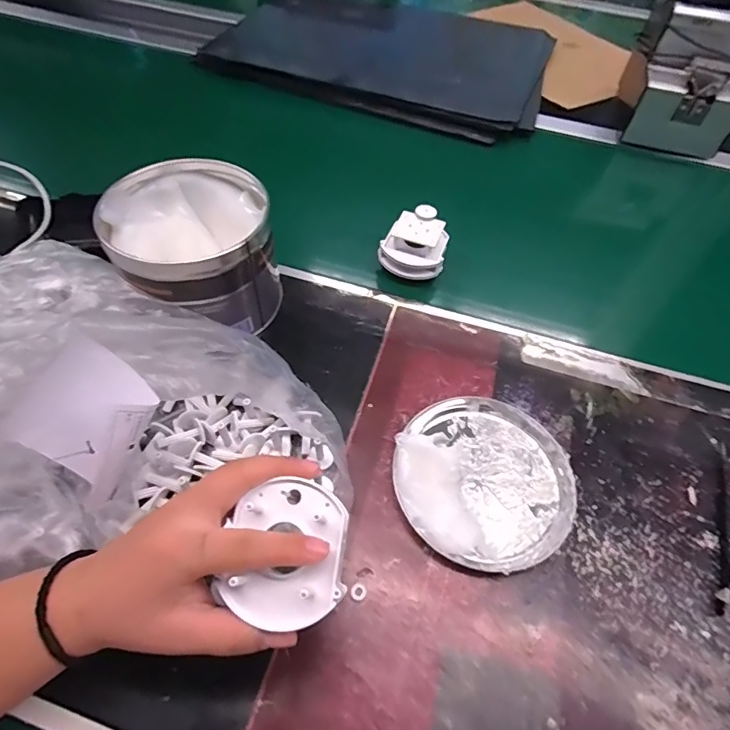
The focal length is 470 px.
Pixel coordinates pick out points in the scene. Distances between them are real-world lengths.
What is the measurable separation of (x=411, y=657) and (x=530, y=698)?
0.070 m

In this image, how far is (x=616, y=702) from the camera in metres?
0.276

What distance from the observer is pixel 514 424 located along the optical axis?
1.249 ft

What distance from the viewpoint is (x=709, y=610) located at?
308mm

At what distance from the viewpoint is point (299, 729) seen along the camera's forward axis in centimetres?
26.2

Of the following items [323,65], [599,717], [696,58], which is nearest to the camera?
[599,717]

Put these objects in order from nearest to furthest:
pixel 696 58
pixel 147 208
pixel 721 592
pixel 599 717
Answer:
pixel 599 717
pixel 721 592
pixel 147 208
pixel 696 58

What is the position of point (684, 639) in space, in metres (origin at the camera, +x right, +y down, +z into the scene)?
(0.201, 0.173, 0.298)

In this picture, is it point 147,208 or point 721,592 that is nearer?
point 721,592

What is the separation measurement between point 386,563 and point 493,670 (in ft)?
0.282

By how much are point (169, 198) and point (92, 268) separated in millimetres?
86

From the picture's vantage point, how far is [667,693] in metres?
0.280

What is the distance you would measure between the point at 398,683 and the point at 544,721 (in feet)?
0.275

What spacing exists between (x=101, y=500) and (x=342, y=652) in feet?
0.580

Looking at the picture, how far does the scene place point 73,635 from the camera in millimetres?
235

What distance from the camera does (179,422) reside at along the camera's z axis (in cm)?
35.7

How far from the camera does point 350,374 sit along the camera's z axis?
1.316 feet

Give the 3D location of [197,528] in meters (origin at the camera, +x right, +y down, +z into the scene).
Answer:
(-0.081, 0.079, 0.229)

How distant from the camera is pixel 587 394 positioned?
1.316 ft

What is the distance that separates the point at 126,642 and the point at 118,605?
0.071ft

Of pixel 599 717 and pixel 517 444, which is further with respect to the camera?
pixel 517 444

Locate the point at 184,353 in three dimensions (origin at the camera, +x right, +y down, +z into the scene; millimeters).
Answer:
(-124, -8, 324)

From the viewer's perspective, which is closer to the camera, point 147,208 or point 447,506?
point 447,506
